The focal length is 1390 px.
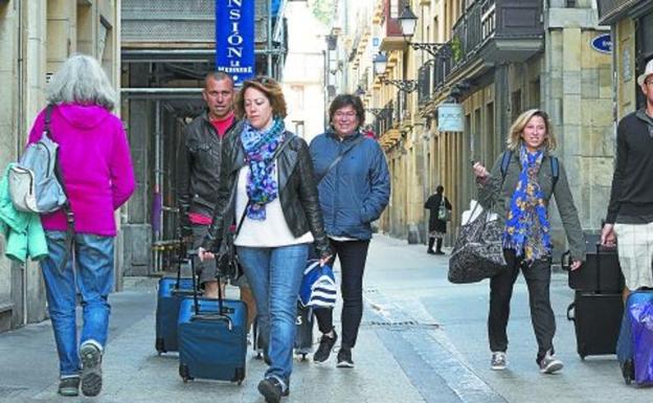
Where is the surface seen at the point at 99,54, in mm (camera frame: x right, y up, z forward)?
(-2783, 1799, 17094)

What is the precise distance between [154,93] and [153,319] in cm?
836

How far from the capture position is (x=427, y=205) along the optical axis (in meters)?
36.1

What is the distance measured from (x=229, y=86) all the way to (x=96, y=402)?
2.73 m

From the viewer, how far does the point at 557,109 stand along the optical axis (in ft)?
79.6

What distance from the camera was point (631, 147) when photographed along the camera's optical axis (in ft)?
28.9

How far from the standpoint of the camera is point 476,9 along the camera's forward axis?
29.6 meters

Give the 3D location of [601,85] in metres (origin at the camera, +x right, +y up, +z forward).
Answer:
(4.75, 2.01, 24.08)

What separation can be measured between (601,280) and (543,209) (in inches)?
30.1

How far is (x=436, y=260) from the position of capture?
30.6m

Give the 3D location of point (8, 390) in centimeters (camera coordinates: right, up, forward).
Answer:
(-182, -108, 796)

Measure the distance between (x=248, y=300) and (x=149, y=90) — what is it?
11.0m

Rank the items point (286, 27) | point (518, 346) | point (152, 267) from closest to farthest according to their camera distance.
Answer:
point (518, 346) < point (152, 267) < point (286, 27)

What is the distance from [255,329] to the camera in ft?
32.6

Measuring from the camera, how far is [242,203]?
7.75m

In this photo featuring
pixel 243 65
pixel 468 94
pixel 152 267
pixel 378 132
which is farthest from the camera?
pixel 378 132

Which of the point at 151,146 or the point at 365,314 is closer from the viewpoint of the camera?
the point at 365,314

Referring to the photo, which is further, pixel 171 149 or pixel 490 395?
pixel 171 149

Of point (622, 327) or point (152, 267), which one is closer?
point (622, 327)

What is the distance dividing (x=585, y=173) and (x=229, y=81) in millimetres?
15504

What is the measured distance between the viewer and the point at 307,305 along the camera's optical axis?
9.09 metres

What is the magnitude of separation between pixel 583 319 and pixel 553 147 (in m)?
1.23

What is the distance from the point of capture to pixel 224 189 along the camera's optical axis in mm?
7844
